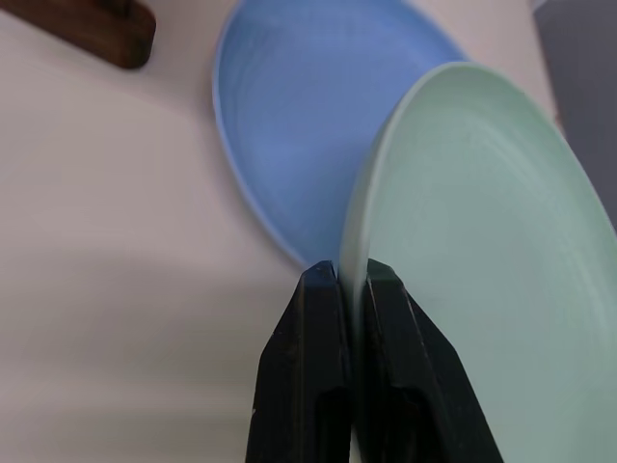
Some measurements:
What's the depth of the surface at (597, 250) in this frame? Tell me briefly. Close to 19.6 cm.
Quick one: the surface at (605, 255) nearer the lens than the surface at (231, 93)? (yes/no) no
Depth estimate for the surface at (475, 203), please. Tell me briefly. Depth: 16.1 cm.
